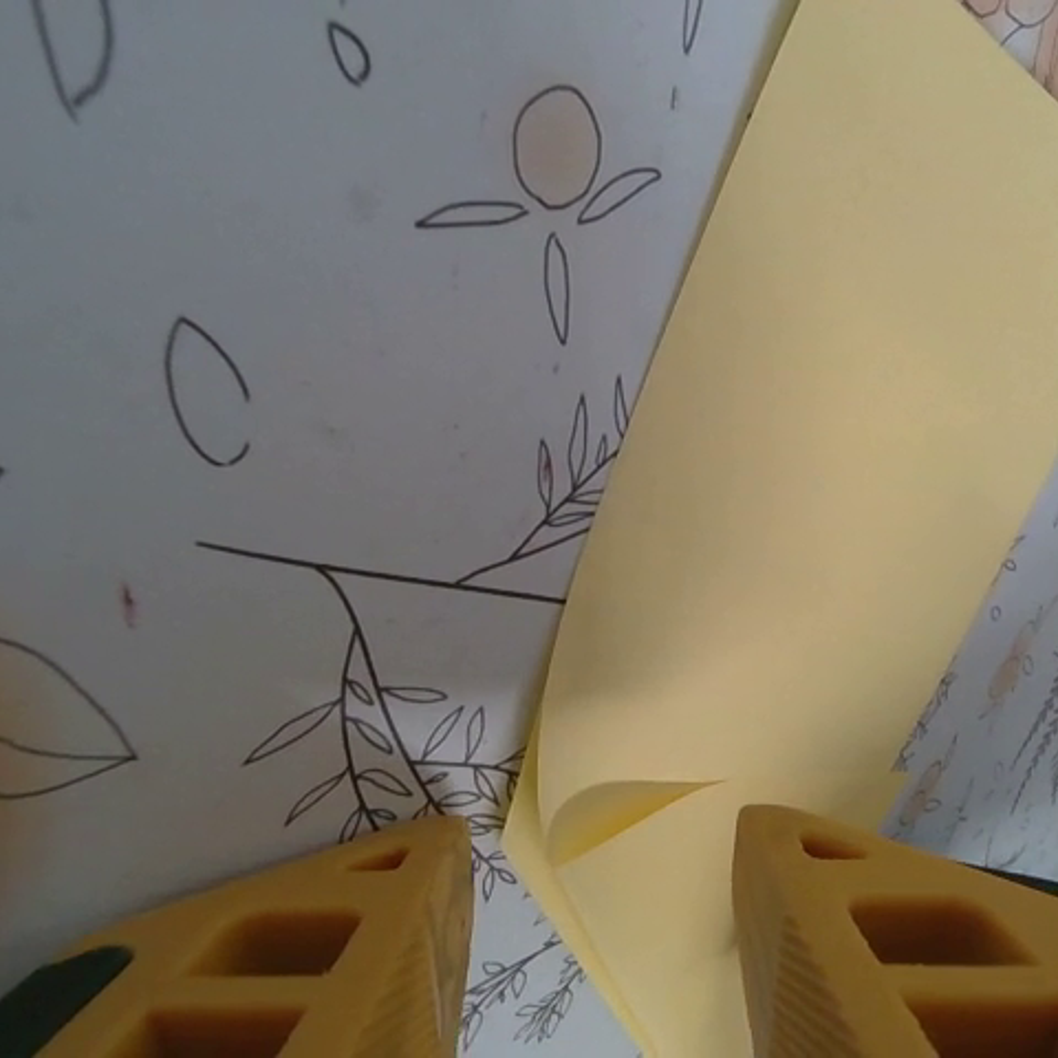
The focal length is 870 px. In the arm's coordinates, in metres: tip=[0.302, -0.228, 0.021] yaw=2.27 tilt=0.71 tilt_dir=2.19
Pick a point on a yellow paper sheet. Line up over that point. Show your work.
Yellow paper sheet: at (926, 258)
Where the gripper would land: (537, 793)
Offset right in the picture ≈ 0.064 m
Offset up in the picture ≈ 0.052 m
Picture right, in the arm's axes = (cos(yaw), sin(yaw)) = (cos(2.27), sin(2.27)) = (-0.644, 0.765)
Picture up, in the arm's axes = (-sin(yaw), cos(yaw)) = (-0.765, -0.644)
Move = offset right × picture right + offset up × picture up = 0.064 × (-0.644, 0.765) + 0.052 × (-0.765, -0.644) = (-0.081, 0.015) m
New position = tip + move = (0.302, -0.228) + (-0.081, 0.015) = (0.221, -0.213) m
Distance to move = √((-0.081)² + 0.015²) = 0.082 m
Already lined up (within 0.02 m)? 0.082 ≥ 0.02, so no
